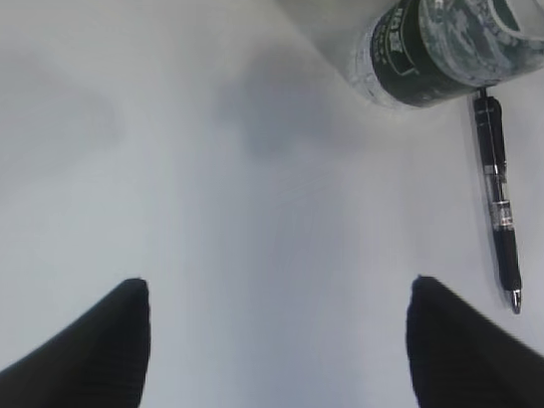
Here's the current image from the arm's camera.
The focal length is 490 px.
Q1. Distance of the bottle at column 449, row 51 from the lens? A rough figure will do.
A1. 8 inches

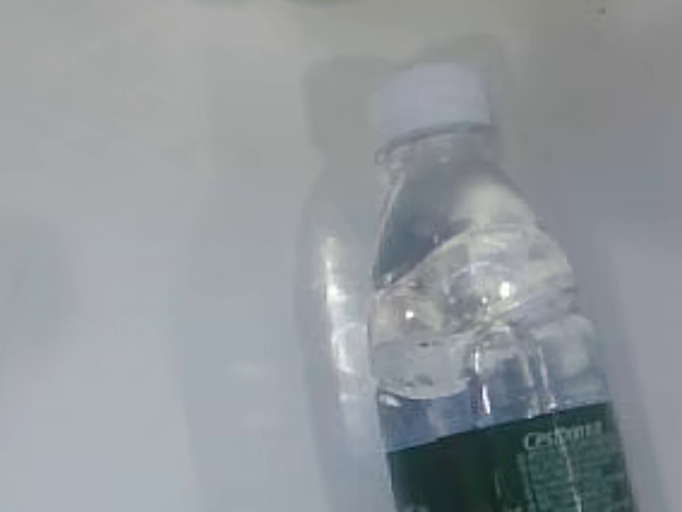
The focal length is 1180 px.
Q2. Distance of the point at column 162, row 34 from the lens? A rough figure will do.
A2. 14 inches

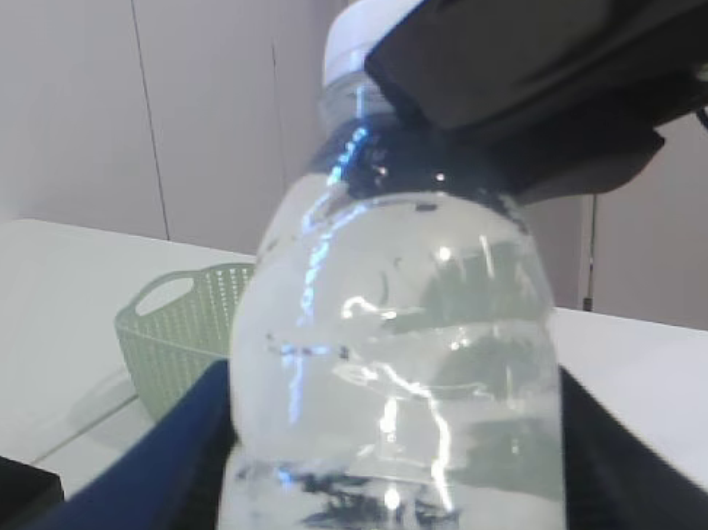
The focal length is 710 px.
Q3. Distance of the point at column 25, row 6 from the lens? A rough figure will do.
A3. 43 inches

